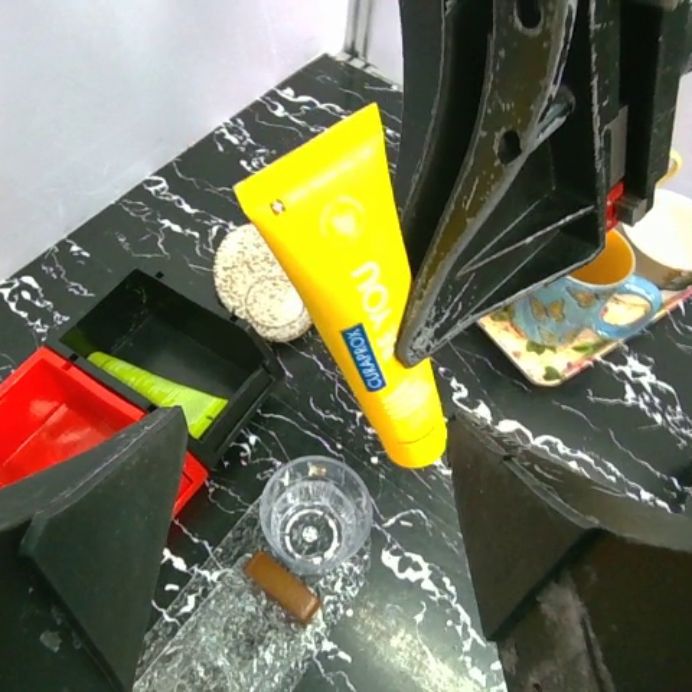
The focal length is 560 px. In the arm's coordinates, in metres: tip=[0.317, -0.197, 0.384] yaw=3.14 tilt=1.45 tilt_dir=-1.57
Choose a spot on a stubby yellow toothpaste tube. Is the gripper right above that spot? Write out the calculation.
Stubby yellow toothpaste tube: at (320, 205)
Spot straight below the gripper: (302, 607)
Gap right in the picture ≈ 0.000 m
Gap up in the picture ≈ 0.052 m
Picture right, in the arm's axes = (cos(yaw), sin(yaw)) = (cos(3.14), sin(3.14)) = (-1.000, 0.002)
Picture up, in the arm's axes = (-sin(yaw), cos(yaw)) = (-0.002, -1.000)
Move = gap right × picture right + gap up × picture up = 0.000 × (-1.000, 0.002) + 0.052 × (-0.002, -1.000) = (0.000, -0.052) m
Target = tip + move = (0.317, -0.197) + (0.000, -0.052) = (0.317, -0.249) m
Length of the move = √(0.000² + (-0.052)²) = 0.052 m
Lined up (within 0.02 m)? 0.052 ≥ 0.02, so no
